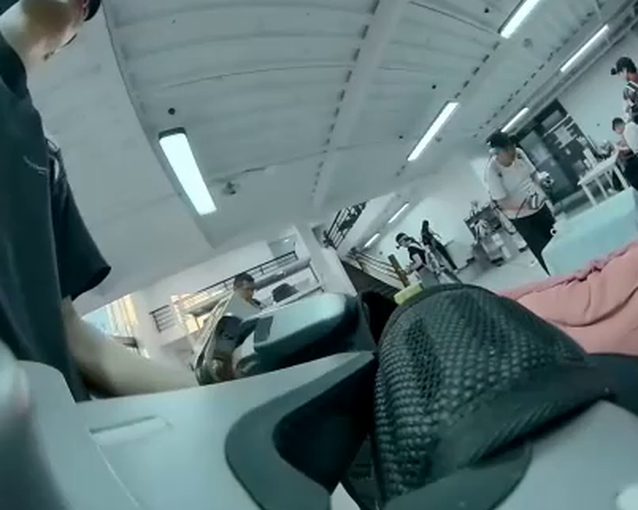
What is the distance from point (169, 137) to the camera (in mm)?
1555

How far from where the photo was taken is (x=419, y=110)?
298.8 centimetres

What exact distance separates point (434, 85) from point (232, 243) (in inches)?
154.85

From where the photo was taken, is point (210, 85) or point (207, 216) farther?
point (207, 216)

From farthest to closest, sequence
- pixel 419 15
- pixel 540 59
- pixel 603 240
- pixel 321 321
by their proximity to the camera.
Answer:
pixel 540 59
pixel 419 15
pixel 603 240
pixel 321 321

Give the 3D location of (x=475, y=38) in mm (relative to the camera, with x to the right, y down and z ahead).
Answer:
(1718, -2647, 1802)

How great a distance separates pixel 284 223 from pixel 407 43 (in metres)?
3.295

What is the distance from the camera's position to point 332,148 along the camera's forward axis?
300.4 cm

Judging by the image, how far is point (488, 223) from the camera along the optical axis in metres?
4.060

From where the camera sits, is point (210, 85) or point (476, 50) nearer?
point (210, 85)

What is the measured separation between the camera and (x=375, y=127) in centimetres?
308.3

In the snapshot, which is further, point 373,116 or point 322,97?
point 373,116

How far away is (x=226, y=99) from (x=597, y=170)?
4.634 meters

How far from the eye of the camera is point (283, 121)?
239.1 centimetres

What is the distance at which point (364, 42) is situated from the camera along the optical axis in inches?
65.73

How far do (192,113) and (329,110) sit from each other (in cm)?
142.2

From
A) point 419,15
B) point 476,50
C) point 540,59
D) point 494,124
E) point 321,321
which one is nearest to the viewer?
point 321,321

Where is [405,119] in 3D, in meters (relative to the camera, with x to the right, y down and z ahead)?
(1.232, -2.067, 3.124)

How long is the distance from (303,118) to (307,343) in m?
2.779

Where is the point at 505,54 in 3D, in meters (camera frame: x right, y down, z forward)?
(2.333, -2.735, 1.916)

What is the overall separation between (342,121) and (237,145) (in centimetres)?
119.9

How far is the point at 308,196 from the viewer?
167.38 inches

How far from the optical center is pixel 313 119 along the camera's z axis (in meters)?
2.534
